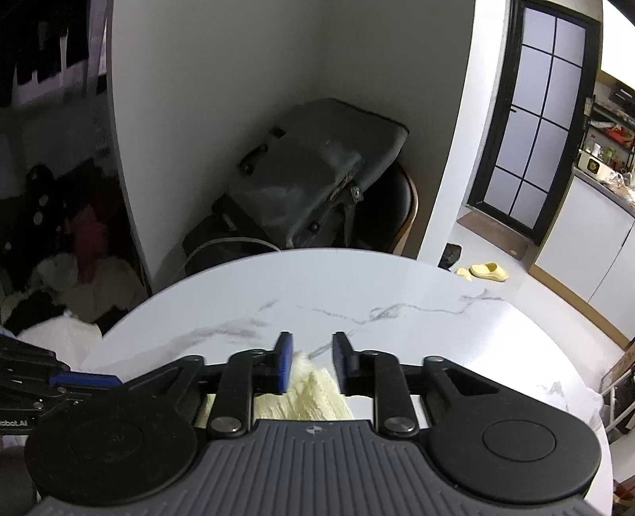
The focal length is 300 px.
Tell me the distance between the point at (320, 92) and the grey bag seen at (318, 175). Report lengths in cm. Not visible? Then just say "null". Somewhere around 38.9 centimeters.
